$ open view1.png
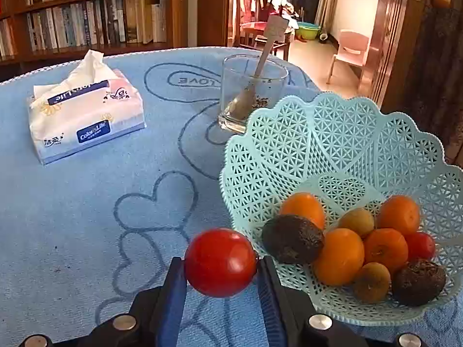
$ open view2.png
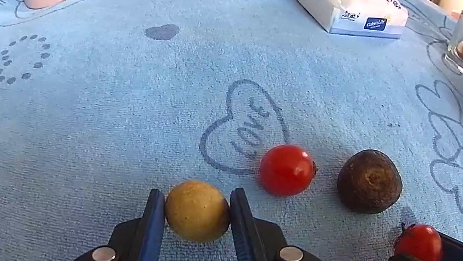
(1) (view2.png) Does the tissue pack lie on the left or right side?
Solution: Right.
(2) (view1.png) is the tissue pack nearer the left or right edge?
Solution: Left.
